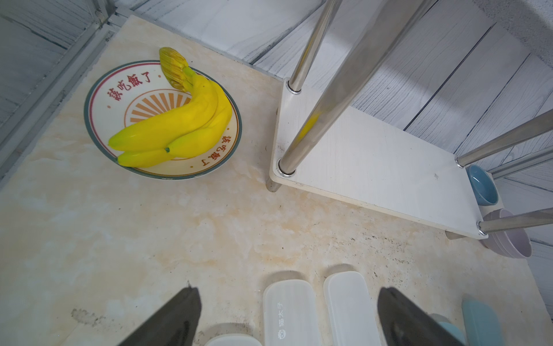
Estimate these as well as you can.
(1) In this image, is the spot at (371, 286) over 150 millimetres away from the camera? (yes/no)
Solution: Yes
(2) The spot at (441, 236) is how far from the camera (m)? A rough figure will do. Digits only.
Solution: 0.45
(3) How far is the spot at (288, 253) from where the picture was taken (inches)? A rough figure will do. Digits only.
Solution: 12
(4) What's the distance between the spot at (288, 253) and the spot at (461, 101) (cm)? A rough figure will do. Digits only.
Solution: 58
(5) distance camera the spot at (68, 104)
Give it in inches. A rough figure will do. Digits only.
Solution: 10
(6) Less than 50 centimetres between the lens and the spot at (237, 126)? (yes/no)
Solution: Yes
